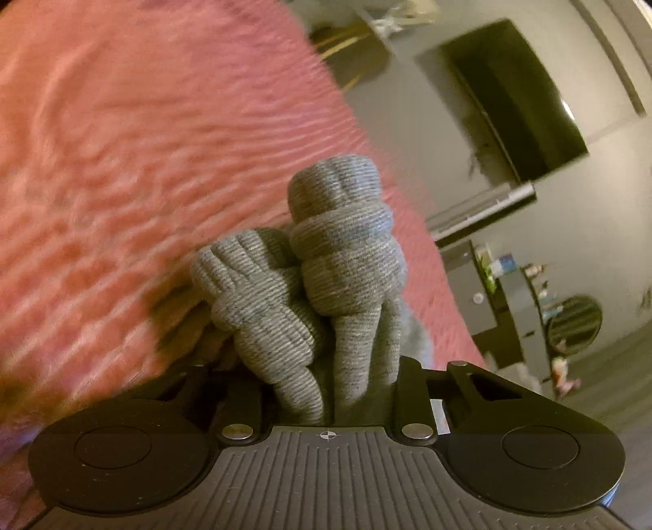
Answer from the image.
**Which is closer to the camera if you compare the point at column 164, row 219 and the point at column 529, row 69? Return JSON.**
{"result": "point at column 164, row 219"}

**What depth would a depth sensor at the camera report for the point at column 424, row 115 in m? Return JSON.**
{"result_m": 1.57}

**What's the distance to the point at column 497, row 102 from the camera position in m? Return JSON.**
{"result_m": 1.36}

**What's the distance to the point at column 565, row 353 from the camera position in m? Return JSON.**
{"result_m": 1.67}

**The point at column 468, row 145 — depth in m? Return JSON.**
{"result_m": 1.57}

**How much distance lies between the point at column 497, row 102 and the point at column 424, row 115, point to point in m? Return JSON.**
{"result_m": 0.46}

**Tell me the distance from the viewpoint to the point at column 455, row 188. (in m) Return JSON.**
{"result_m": 1.68}

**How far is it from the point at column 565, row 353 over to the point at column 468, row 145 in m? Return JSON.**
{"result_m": 1.58}

